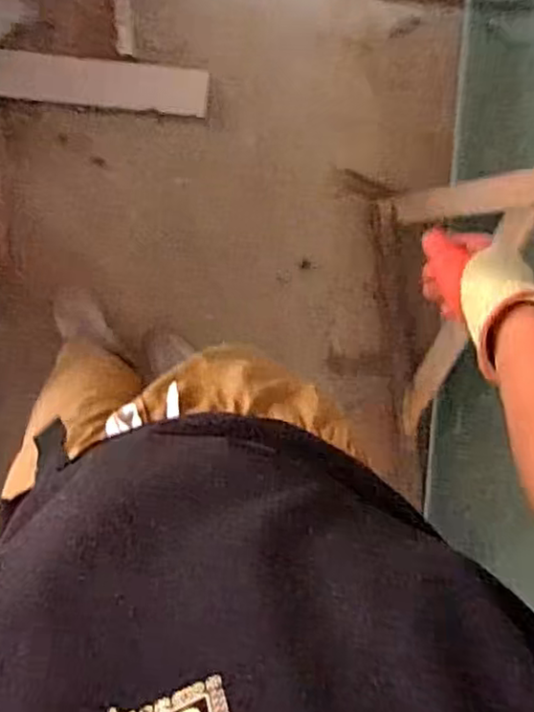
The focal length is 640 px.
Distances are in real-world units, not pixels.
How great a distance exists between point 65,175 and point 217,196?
1.201 ft

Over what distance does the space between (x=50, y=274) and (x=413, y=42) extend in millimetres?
1034

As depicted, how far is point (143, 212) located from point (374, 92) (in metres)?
0.637

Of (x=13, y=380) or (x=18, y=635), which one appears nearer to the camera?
(x=18, y=635)

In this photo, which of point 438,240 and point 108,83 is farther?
point 108,83

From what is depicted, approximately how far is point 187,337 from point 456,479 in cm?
69.5

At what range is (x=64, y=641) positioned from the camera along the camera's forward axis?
29.0 cm

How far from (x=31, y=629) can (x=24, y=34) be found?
1380mm

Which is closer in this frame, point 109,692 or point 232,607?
point 109,692

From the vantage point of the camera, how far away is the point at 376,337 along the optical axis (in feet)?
5.137

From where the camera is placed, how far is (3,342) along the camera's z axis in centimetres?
144.2

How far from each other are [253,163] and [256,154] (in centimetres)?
2.2

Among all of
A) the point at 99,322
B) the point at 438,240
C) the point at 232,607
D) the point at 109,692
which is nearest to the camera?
the point at 109,692

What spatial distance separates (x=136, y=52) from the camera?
1.353m

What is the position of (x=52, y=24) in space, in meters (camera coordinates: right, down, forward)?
(-0.483, -0.753, 1.301)

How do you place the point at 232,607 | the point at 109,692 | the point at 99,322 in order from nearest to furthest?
the point at 109,692
the point at 232,607
the point at 99,322

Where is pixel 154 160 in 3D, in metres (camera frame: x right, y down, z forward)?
(-0.267, -0.469, 1.437)

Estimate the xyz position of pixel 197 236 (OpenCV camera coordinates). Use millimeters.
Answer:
(-172, -296, 1508)

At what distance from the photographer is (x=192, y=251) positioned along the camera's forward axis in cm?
151.4

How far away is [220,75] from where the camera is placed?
1480mm

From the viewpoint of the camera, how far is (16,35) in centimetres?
128.7

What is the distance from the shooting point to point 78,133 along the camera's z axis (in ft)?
4.562

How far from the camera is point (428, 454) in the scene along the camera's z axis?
1.615 metres
